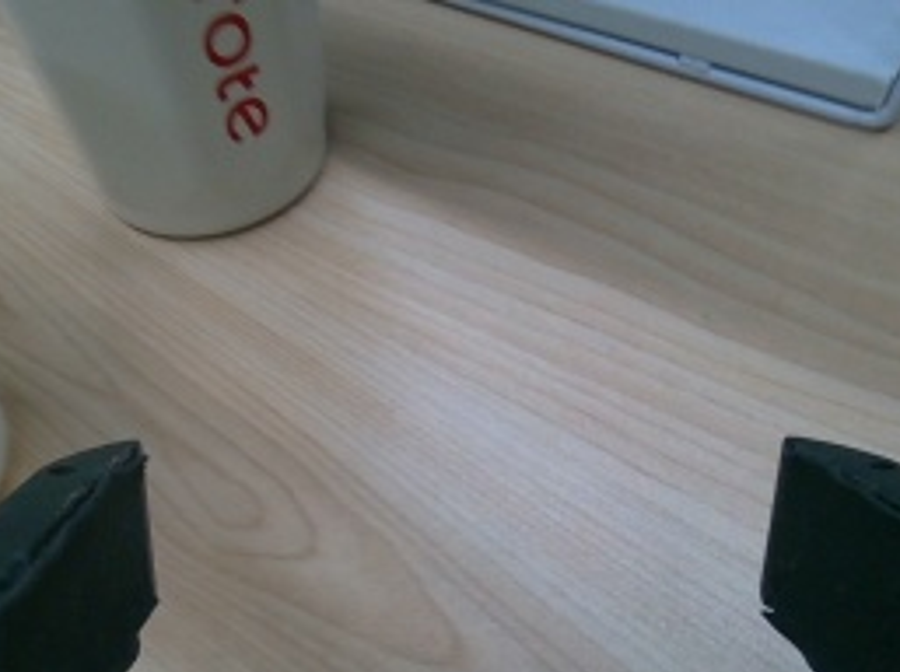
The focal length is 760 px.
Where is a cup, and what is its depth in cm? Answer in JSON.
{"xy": [183, 78], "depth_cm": 17.3}
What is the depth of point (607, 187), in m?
0.22
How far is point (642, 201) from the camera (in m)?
0.21
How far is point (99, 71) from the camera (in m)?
0.17
